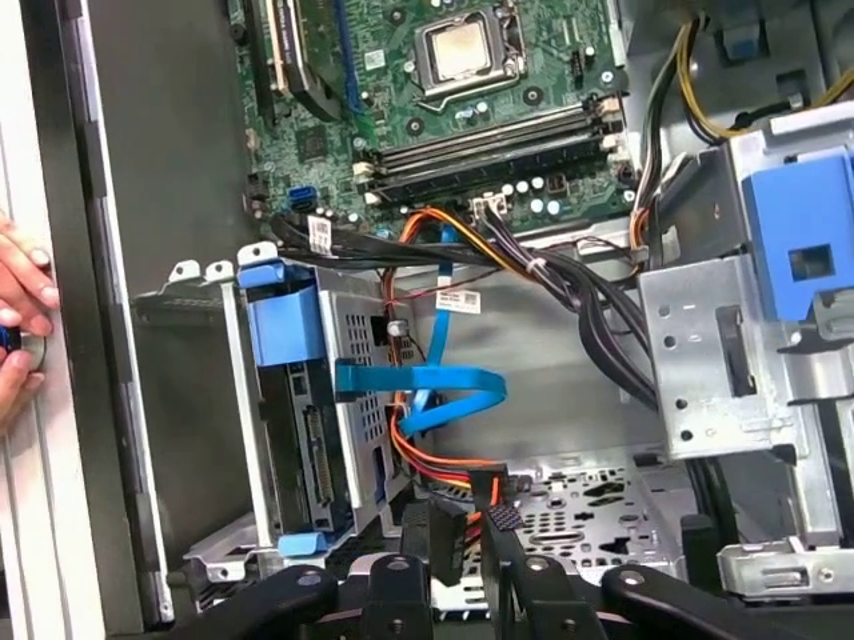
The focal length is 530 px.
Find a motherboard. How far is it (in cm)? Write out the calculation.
Position in the image: (390, 107)
Endpoints: (246, 118), (621, 118)
Size in pixels = 621 - 246 = 375 px
Real size ≈ 25.0 cm
Depth = focal length · real size / size in pixels = 530 · 25.0 / 375 = 35.3 cm
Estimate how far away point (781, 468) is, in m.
0.169
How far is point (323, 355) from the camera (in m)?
0.214
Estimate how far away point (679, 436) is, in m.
0.168
